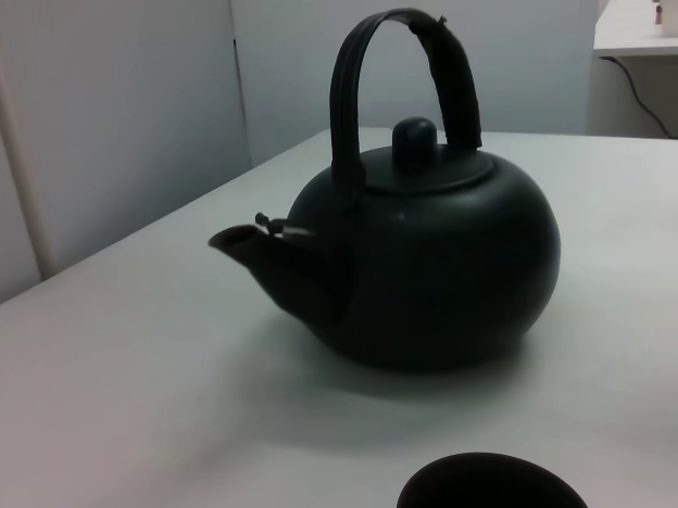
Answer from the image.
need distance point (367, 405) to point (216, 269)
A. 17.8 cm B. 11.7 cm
A
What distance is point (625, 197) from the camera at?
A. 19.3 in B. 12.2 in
A
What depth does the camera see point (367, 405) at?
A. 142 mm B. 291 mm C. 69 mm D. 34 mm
B
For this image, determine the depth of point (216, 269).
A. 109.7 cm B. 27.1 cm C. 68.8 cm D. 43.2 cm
D
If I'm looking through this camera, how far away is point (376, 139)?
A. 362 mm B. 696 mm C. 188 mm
B
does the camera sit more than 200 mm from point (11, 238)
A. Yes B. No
A
